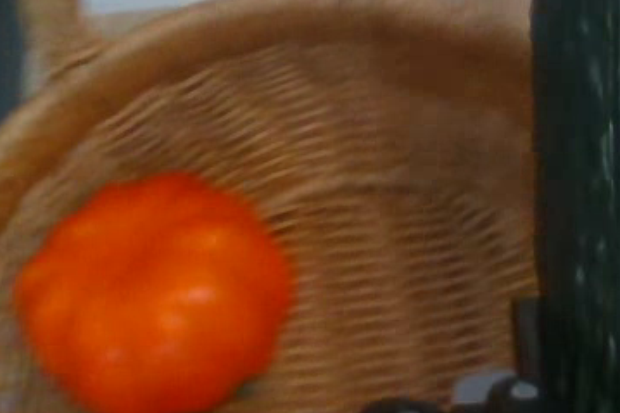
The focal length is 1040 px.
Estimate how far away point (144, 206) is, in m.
0.313
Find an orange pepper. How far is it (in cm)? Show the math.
Location: (154, 291)
Edge pixels: (56, 381), (258, 219)
Apparent size = sqrt((258 - 56)**2 + (381 - 219)**2) = 259 px
Actual size ~ 7.3 cm
Depth = focal length * actual size / apparent size = 1040 * 7.3 / 259 = 29.3 cm
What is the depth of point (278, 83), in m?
0.328
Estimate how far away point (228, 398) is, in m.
0.329
